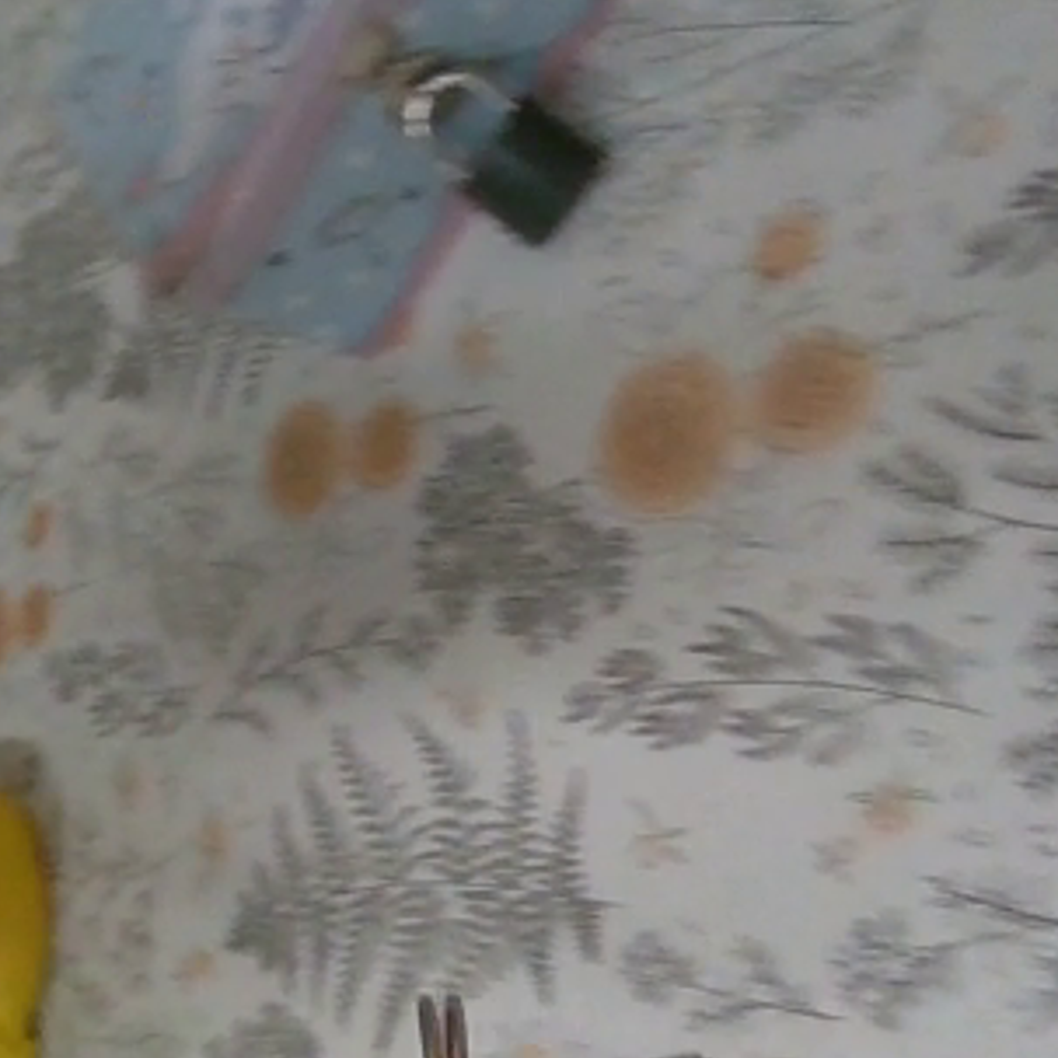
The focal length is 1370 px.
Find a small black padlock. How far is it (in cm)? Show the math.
Position in the image: (532, 172)
Endpoints: (403, 78), (575, 204)
Size in the image = √((575 − 403)² + (204 − 78)²) = 213 px
Actual size ≈ 5.7 cm
Distance from the camera = focal length × actual size ÷ size in the image = 1370 × 5.7 ÷ 213 = 36.7 cm
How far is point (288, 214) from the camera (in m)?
0.38
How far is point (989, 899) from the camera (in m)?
0.28
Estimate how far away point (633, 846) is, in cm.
34.0
